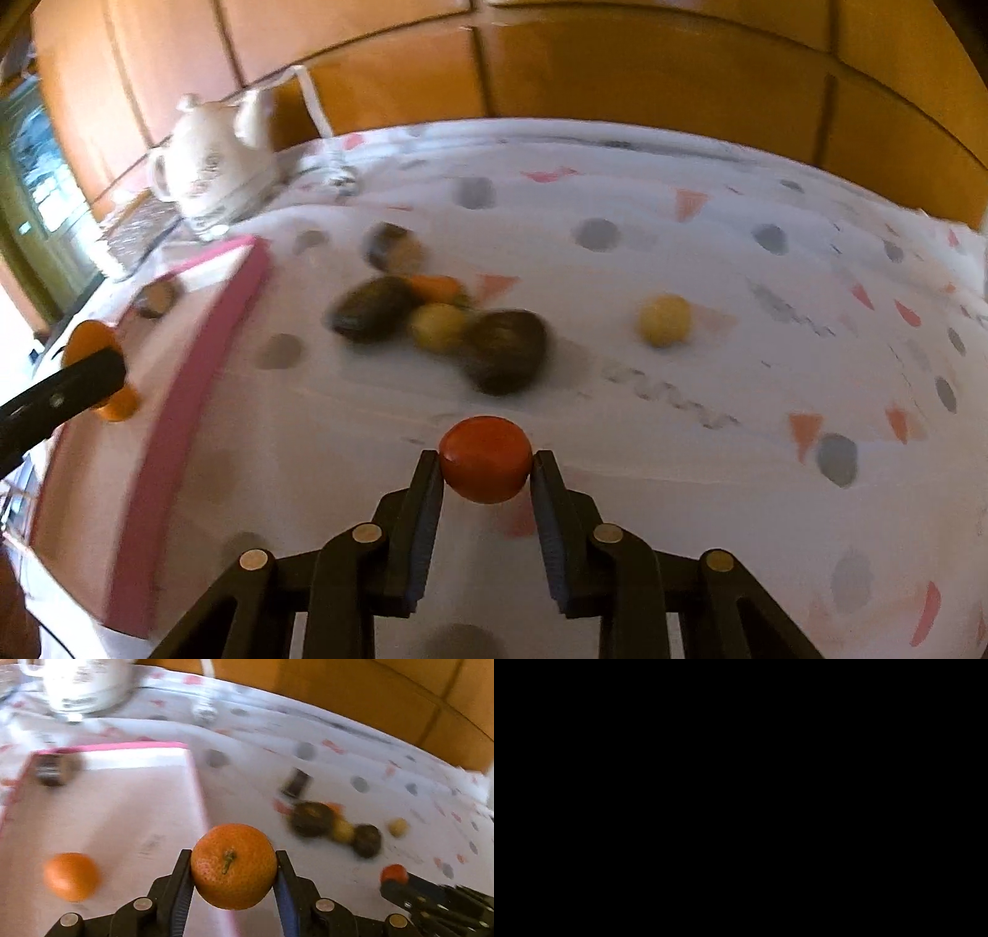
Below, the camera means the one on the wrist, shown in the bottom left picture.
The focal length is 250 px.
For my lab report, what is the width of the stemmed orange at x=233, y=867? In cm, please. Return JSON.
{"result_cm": 3.7}

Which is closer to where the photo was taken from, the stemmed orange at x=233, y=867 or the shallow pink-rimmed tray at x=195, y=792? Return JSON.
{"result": "stemmed orange"}

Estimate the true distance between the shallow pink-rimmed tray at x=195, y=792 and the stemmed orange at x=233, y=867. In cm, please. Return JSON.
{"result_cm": 15.5}

